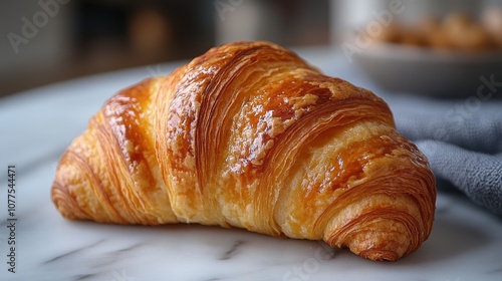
| the golden brown croissant at (x=253, y=157) distance from lens | 0.363 m. |
